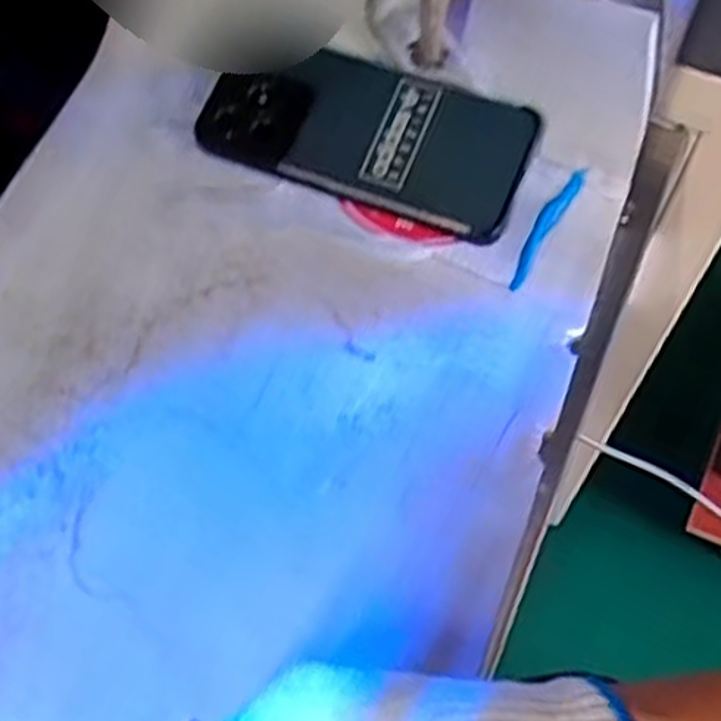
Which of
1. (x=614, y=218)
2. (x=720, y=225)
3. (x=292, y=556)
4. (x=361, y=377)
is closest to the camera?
(x=292, y=556)

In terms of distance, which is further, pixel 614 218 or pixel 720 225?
pixel 720 225

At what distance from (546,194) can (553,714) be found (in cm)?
27.6

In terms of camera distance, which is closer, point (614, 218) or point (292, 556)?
point (292, 556)

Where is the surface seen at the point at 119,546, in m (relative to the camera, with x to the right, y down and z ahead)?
(-0.103, 0.080, 0.425)

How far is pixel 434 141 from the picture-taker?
0.50 meters

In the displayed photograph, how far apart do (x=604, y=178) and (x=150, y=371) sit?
24.9 centimetres

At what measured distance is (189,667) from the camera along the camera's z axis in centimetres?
40.1

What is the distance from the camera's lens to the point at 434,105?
507mm

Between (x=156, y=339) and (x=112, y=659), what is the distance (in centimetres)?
14.9

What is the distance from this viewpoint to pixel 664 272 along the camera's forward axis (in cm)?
65.4

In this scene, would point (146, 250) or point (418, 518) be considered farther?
point (146, 250)

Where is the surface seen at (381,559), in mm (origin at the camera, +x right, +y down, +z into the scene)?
(9, 86, 424)

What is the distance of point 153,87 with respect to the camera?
0.53 metres

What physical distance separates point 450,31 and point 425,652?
31.6 centimetres

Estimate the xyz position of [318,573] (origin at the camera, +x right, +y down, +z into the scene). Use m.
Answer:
(-0.018, 0.091, 0.419)

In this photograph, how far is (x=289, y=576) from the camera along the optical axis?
418mm

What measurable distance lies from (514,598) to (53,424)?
22.0cm

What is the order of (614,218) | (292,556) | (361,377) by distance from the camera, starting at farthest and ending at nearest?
1. (614,218)
2. (361,377)
3. (292,556)

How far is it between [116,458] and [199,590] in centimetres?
7.3

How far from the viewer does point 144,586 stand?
417 millimetres

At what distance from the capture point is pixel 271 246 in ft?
1.62

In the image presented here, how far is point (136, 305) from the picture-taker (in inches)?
18.81
